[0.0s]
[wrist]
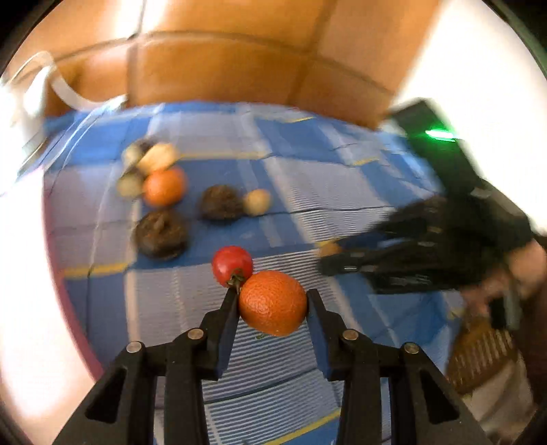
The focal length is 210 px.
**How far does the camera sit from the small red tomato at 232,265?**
Maybe 126 millimetres.

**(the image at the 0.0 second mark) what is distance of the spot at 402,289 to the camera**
Approximately 103 millimetres.

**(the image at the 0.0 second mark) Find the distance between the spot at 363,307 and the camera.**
Approximately 180 millimetres.

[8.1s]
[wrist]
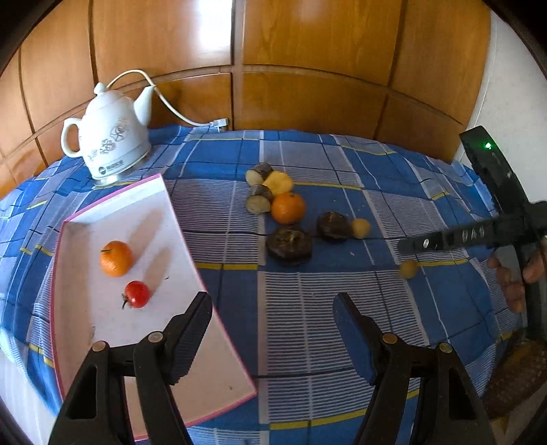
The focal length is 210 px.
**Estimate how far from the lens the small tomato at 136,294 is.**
About 159 millimetres from the camera.

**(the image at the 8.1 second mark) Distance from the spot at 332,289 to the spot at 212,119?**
Estimated: 473 millimetres.

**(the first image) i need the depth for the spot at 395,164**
About 460 millimetres.

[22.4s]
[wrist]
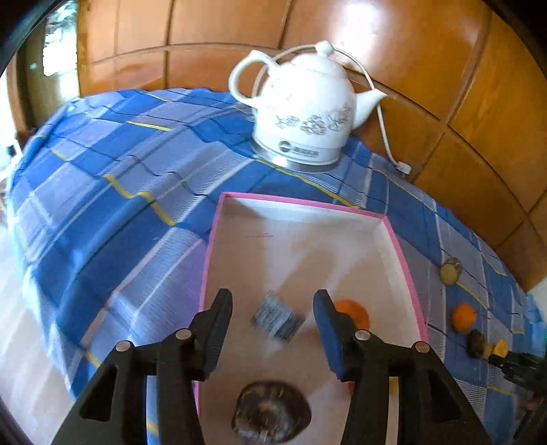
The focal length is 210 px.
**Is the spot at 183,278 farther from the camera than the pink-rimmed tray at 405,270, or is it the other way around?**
The pink-rimmed tray at 405,270 is the farther one.

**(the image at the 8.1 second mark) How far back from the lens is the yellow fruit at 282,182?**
That's 281 millimetres.

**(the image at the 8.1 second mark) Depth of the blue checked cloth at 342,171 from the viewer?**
The depth is 362 millimetres.

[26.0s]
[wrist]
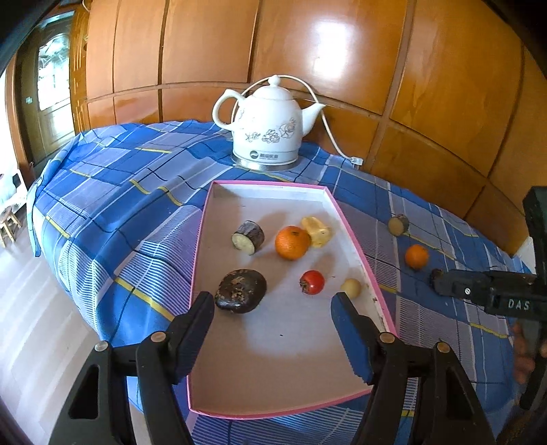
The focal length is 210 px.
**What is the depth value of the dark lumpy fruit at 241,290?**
It's roughly 182 millimetres from the lens.

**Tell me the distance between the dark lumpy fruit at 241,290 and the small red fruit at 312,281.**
The distance is about 73 millimetres.

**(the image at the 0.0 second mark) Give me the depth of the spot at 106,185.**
Estimated at 177 millimetres.

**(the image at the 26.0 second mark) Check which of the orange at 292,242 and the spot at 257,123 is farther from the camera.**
Farther: the spot at 257,123

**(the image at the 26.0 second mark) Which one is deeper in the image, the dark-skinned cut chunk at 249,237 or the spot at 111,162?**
The spot at 111,162 sits farther back.

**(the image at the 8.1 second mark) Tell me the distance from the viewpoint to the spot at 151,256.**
211 millimetres.

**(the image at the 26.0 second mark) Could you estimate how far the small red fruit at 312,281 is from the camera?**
208 millimetres from the camera.

